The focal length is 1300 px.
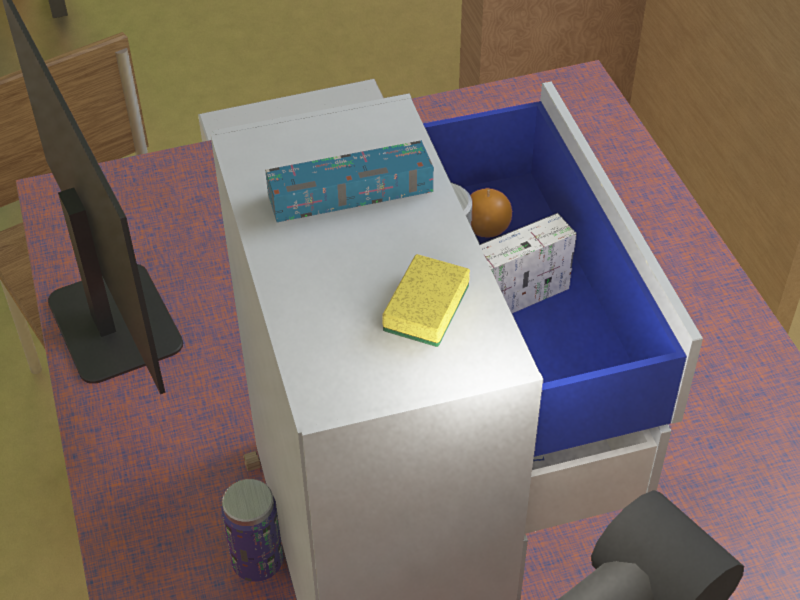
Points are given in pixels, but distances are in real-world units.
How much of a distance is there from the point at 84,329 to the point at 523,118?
0.870m

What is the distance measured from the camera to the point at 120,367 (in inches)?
80.50

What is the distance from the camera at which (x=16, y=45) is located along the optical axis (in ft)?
6.539

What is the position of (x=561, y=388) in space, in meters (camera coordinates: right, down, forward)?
(0.161, 0.088, 1.301)

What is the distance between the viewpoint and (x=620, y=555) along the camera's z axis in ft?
4.186

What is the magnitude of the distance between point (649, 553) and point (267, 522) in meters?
0.609

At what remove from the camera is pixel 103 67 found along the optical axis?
2795mm

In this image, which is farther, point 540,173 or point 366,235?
point 540,173

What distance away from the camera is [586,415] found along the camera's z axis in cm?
134.9

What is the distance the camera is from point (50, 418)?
124.10 inches

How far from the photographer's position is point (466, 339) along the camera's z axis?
1.291 metres

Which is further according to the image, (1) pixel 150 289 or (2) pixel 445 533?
(1) pixel 150 289

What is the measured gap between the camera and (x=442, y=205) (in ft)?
4.664

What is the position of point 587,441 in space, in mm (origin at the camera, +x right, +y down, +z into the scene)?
(200, 151, 1385)

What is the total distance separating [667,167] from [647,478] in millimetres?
1018

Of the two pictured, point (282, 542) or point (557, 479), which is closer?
point (557, 479)

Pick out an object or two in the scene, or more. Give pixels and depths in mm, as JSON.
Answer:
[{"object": "sponge", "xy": [426, 300], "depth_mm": 1292}, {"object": "monitor", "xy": [94, 244], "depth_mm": 1959}]

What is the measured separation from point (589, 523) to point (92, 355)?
2.683ft
